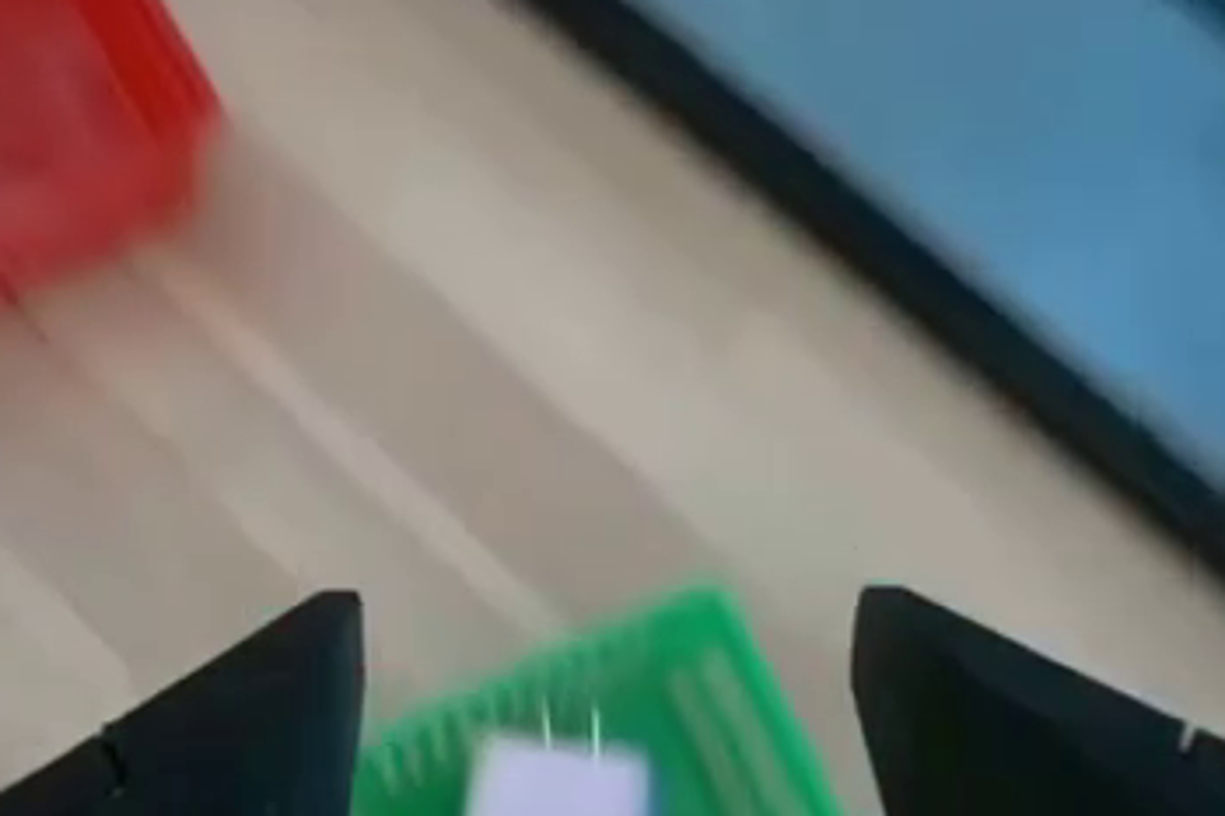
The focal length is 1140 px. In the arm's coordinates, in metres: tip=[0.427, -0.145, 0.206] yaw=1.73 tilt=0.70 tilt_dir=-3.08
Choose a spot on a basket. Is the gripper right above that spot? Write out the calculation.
Basket: pixel (750, 737)
Spot straight below the gripper: (502, 756)
Error right in the picture: about 0.061 m
Error up in the picture: about 0.005 m
Picture right, in the arm's axes = (cos(yaw), sin(yaw)) = (cos(1.73), sin(1.73)) = (-0.159, 0.987)
Picture up, in the arm's axes = (-sin(yaw), cos(yaw)) = (-0.987, -0.159)
Move = error right * picture right + error up * picture up = 0.061 * (-0.159, 0.987) + 0.005 * (-0.987, -0.159) = (-0.015, 0.059) m
Goal = tip + move = (0.427, -0.145) + (-0.015, 0.059) = (0.412, -0.086) m
Distance to move = sqrt((-0.015)^2 + 0.059^2) = 0.061 m
Lined up (within 0.02 m)? 0.061 >= 0.02, so no
